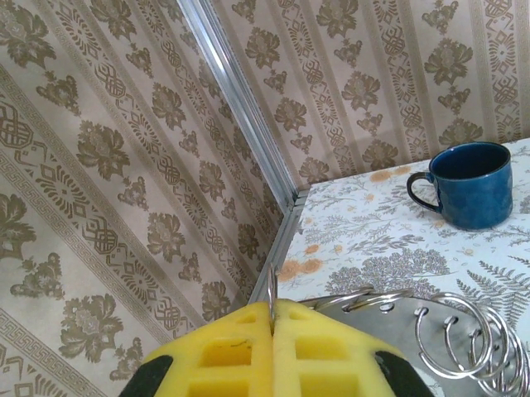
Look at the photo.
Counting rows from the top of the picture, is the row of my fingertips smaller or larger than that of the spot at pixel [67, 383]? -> smaller
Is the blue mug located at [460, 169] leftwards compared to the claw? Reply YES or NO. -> NO
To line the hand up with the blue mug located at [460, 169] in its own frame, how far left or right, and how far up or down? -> right: 0.265 m; down: 0.086 m
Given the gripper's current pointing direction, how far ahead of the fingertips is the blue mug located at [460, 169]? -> 0.349 m
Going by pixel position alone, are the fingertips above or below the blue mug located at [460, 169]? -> below
